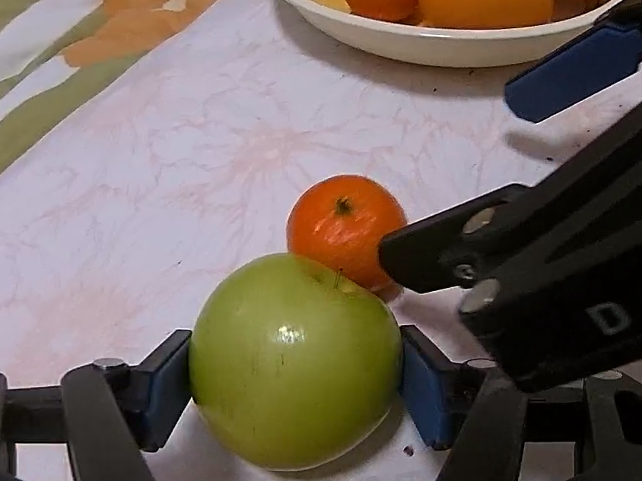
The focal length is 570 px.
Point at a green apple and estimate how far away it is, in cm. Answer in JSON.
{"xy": [291, 349], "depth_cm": 11.9}
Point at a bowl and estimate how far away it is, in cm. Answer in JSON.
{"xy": [410, 43], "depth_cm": 20.9}
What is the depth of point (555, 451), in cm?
13.5
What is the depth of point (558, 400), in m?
0.091
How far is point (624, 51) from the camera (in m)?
0.145
